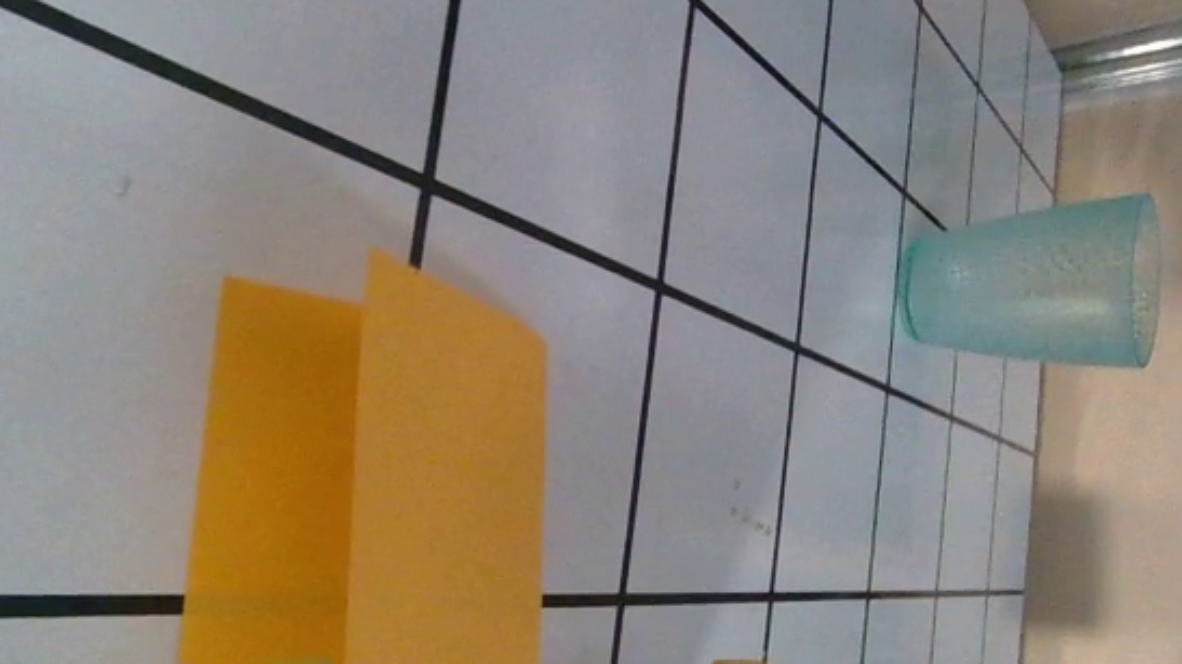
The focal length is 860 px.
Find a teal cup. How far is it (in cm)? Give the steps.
Position in the image: (1055, 284)
Endpoints: (1029, 213), (1029, 357)
Apparent size = 357 - 213 = 144 px
Actual size ~ 6.6 cm
Depth = focal length * actual size / apparent size = 860 * 6.6 / 144 = 39.4 cm
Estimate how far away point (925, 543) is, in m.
0.463
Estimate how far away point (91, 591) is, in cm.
15.3
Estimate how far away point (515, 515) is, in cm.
21.8
